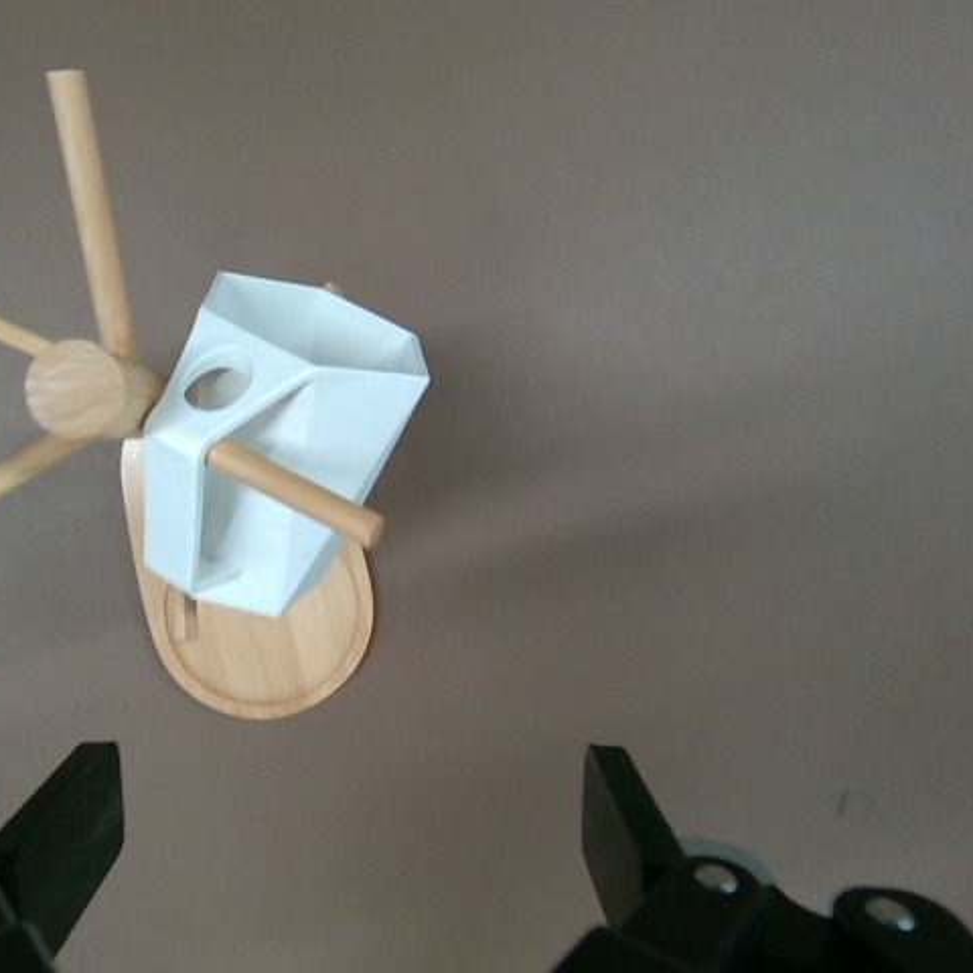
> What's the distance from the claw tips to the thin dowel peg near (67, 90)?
201 mm
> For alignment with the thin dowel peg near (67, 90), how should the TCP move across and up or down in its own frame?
left: 83 mm and up: 170 mm
